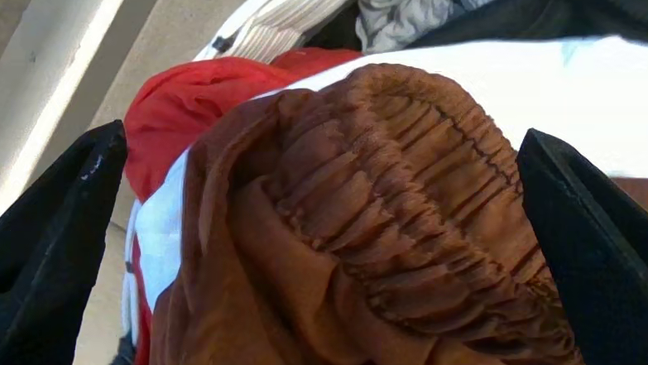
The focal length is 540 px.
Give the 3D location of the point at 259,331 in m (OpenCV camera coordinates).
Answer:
(-0.019, 0.041, 0.148)

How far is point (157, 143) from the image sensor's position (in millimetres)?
235

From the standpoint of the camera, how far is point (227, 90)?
9.77 inches

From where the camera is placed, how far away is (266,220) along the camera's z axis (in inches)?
5.98

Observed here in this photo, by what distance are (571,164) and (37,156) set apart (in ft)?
1.657

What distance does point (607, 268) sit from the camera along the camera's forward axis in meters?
0.098

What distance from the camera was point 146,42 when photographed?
0.593 m

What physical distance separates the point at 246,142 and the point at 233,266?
37 millimetres

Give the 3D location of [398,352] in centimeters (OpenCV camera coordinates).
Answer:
(2.0, 4.7, 15.4)

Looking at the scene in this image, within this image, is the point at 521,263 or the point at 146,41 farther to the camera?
the point at 146,41

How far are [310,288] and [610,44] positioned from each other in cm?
21.4

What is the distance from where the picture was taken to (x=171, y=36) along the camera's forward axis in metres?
0.603

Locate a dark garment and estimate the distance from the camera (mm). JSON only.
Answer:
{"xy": [615, 1], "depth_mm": 294}

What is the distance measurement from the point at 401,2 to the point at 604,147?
0.480ft

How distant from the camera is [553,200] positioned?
0.116 m

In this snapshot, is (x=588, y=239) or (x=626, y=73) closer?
(x=588, y=239)

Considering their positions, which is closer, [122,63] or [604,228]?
[604,228]

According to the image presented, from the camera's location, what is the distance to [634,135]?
27.6 centimetres
